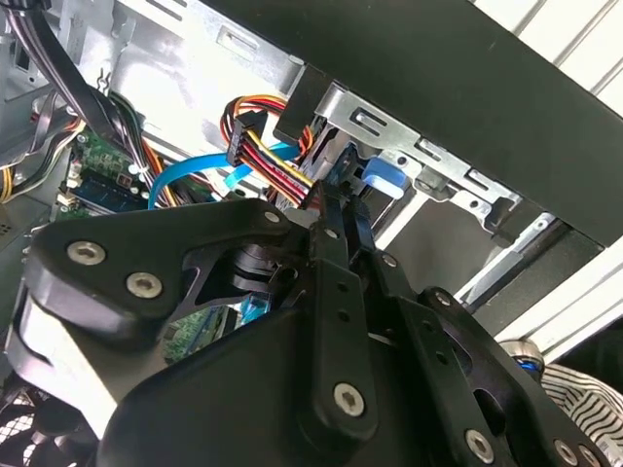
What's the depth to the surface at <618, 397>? 0.630 m
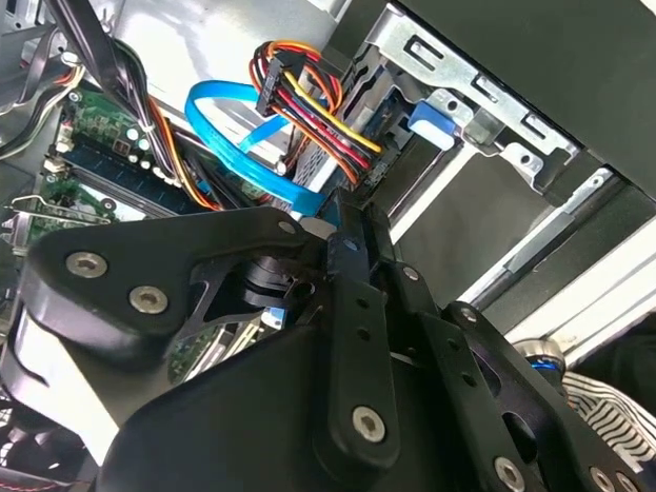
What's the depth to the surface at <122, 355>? 0.066 m
